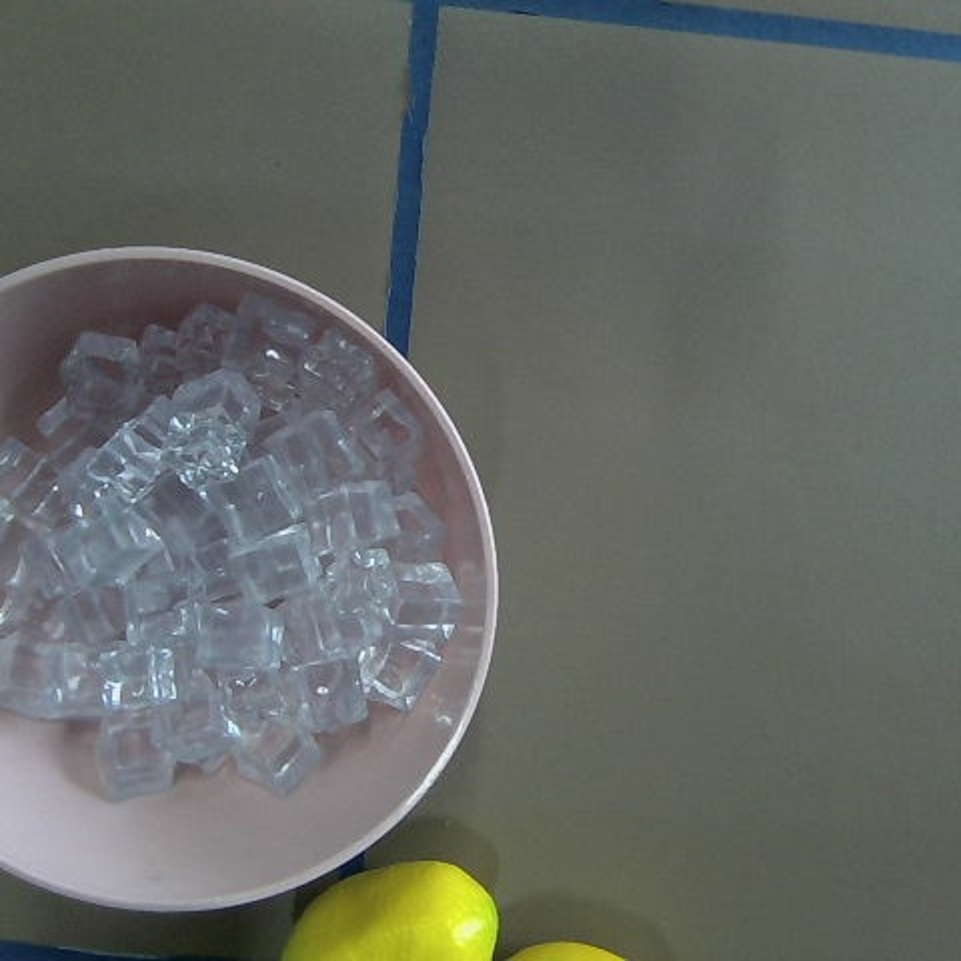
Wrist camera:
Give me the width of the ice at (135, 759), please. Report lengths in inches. 1 in
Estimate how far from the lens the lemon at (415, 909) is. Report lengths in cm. 35 cm
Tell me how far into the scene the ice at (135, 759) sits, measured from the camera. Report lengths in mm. 328 mm
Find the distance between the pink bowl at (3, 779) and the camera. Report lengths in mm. 308 mm
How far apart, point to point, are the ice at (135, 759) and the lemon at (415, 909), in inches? 5 in
